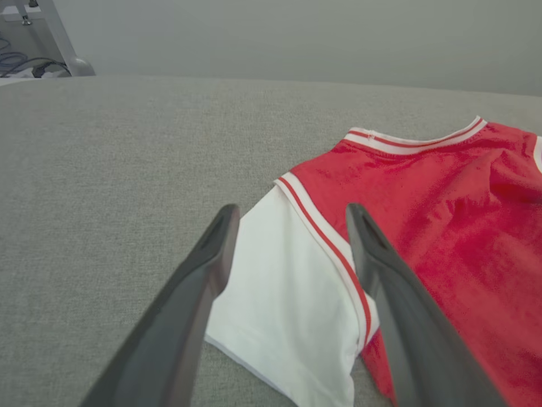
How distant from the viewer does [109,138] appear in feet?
0.846

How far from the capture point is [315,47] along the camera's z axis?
53.7 centimetres

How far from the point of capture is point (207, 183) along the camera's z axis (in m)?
0.233

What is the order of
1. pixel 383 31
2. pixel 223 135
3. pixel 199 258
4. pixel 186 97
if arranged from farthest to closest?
pixel 383 31, pixel 186 97, pixel 223 135, pixel 199 258

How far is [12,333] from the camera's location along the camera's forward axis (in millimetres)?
162

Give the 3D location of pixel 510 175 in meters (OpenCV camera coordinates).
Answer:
(0.210, -0.024, 0.228)

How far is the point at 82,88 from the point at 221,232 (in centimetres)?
33.4

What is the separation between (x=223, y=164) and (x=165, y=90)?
0.469 ft

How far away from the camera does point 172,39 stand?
1.725 feet

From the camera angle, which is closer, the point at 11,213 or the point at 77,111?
the point at 11,213

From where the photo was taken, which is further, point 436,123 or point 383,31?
point 383,31

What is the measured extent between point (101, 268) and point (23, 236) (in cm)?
6.7

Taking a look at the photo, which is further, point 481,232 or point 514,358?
point 481,232

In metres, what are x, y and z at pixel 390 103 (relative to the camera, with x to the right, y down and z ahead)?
(0.154, -0.129, 0.343)

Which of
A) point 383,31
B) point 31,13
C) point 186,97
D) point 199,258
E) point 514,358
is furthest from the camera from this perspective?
point 31,13

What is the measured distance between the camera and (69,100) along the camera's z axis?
0.296 m

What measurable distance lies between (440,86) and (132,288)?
28.40 inches

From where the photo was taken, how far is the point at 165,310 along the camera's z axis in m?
0.067

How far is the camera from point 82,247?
195 millimetres

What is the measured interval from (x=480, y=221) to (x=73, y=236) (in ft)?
1.017

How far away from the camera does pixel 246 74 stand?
1.918 ft

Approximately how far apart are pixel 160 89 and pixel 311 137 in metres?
0.185

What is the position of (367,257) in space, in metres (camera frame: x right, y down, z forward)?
(0.028, 0.016, 0.080)
